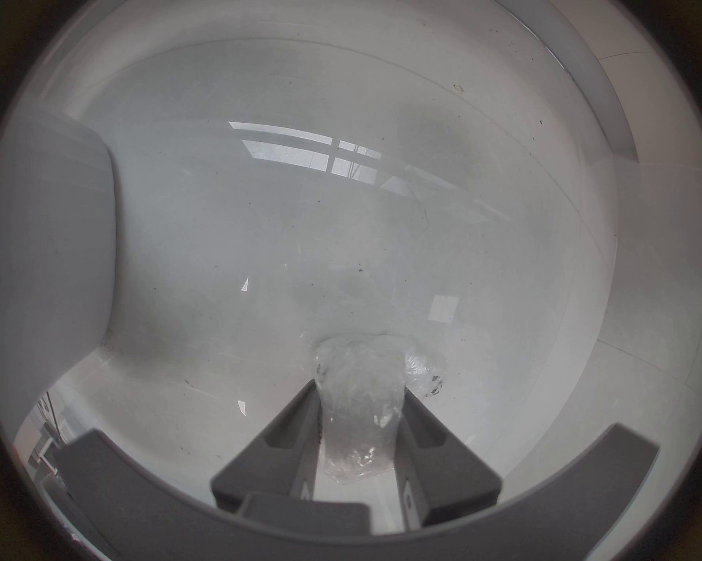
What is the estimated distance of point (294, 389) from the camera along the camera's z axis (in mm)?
108

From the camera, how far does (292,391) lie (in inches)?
4.24
